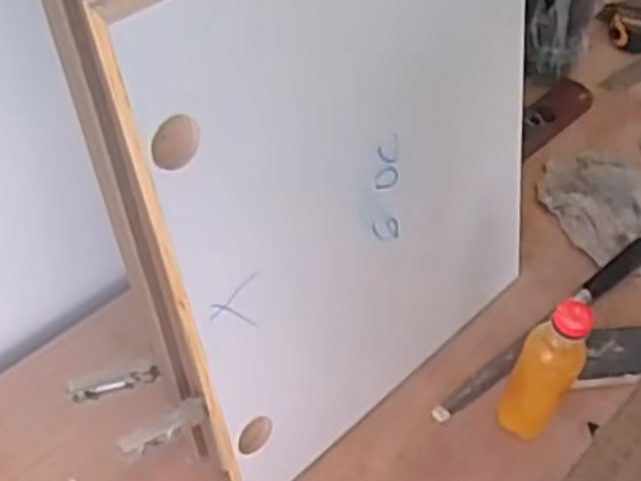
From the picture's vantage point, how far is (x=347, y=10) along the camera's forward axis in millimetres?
603

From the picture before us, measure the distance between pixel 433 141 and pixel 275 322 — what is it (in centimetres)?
20.0

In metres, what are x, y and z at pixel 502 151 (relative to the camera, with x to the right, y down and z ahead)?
(0.169, -0.083, 0.809)

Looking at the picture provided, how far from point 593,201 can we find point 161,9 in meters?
0.647

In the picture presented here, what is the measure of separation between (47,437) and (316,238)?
1.064 ft

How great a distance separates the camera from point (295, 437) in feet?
2.465

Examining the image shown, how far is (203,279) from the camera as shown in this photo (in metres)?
0.601

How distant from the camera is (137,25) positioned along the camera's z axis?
482mm

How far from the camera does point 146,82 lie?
19.88 inches

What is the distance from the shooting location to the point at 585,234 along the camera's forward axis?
98.0 centimetres

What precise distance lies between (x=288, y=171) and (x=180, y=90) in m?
0.122

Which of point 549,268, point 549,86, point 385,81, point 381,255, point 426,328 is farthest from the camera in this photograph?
point 549,86

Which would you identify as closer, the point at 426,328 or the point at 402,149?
the point at 402,149

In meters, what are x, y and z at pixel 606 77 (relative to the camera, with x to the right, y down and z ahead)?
(0.388, -0.221, 1.179)

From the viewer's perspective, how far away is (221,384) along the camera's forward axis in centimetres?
65.8

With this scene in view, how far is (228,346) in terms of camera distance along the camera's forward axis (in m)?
0.644

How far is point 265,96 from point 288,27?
48 millimetres

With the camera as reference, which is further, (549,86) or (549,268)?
(549,86)

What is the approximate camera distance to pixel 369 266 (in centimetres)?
73.6

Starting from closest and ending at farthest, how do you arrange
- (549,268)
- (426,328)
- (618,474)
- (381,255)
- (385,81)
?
(618,474)
(385,81)
(381,255)
(426,328)
(549,268)

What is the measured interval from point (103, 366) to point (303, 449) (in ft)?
0.715

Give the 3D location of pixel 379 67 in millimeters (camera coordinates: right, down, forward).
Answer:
(44, -128, 646)

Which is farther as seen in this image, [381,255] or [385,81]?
[381,255]
